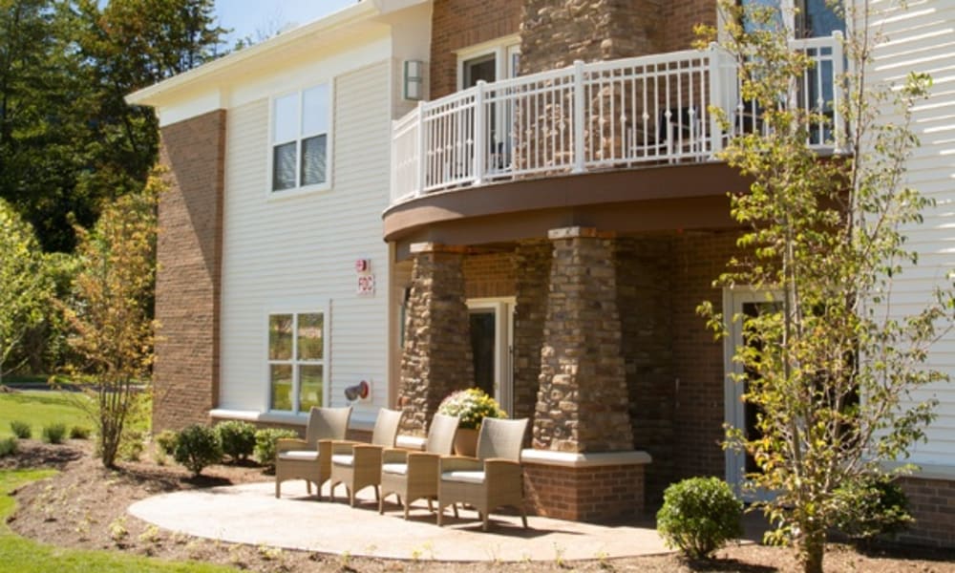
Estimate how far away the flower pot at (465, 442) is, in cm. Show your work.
Opposite edges: (466, 428), (466, 456)
Physical span ≈ 31.8 cm
Apparent span = 456 - 428 = 28 px
Focal length ≈ 1020 px
Depth = focal length × physical span / apparent span = 1020 × 31.8 / 28 = 1158.4 cm
